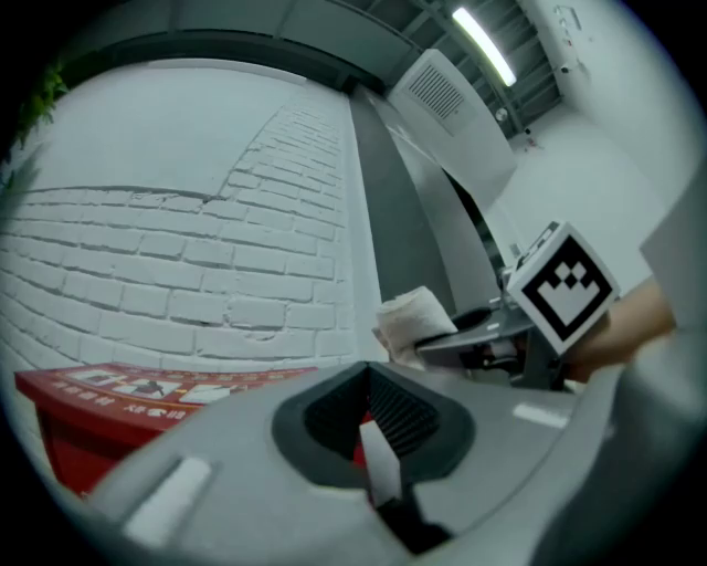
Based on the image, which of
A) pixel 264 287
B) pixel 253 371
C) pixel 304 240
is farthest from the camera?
pixel 304 240

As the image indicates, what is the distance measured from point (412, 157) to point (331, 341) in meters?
0.64

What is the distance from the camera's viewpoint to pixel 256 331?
0.29 m

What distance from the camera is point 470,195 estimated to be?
230.3cm

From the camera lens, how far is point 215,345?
243 mm

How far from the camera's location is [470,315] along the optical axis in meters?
0.18

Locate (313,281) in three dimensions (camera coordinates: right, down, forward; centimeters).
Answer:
(-11.2, 0.1, 39.9)

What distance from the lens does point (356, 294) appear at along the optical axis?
1.440 feet

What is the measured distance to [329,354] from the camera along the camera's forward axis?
0.35 metres

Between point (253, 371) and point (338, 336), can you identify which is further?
point (338, 336)

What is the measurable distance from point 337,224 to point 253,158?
1.226ft

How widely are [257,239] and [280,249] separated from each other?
0.195 ft

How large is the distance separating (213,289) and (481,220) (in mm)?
3189

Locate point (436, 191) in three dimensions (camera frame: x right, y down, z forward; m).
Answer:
(0.249, -0.284, 0.465)

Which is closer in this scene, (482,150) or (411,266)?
(411,266)

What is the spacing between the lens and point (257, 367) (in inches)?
10.62

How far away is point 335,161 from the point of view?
63.6cm
